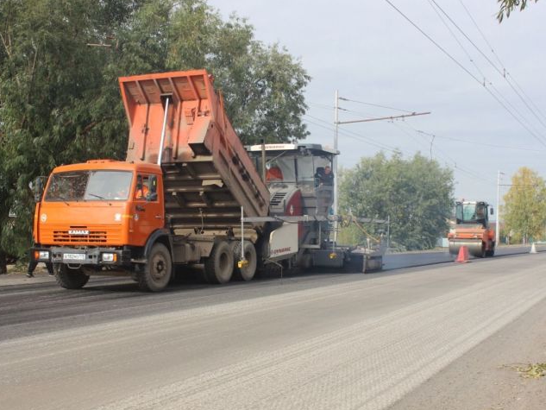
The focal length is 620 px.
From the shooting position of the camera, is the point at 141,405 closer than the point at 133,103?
Yes

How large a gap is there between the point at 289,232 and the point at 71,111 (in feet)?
23.9

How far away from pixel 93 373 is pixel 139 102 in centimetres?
937

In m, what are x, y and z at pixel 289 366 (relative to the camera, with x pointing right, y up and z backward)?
(0.17, -1.63, -6.22)

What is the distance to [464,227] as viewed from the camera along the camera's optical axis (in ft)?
108

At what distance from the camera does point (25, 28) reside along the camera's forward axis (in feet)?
57.0

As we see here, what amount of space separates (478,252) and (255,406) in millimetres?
28937

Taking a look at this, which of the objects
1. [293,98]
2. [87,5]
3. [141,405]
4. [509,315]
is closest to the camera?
[141,405]

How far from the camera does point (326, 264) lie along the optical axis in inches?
728

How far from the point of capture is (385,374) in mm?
5973

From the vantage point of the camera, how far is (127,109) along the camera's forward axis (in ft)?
46.0

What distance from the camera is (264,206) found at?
15.7 metres

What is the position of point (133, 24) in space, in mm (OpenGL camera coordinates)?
(-4824, 6224, -21317)

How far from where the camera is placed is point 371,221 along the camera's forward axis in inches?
752

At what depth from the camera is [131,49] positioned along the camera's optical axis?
19.8 metres

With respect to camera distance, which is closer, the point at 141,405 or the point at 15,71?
the point at 141,405

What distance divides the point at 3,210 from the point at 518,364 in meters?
15.3

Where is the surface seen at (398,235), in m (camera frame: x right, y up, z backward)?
(12.87, -3.09, -62.92)

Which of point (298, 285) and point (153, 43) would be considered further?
point (153, 43)

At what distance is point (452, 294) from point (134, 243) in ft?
21.7

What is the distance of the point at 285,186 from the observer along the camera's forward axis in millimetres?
17655

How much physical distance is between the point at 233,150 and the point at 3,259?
8.64 meters

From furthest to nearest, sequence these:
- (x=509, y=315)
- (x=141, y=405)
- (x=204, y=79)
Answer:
(x=204, y=79) > (x=509, y=315) > (x=141, y=405)
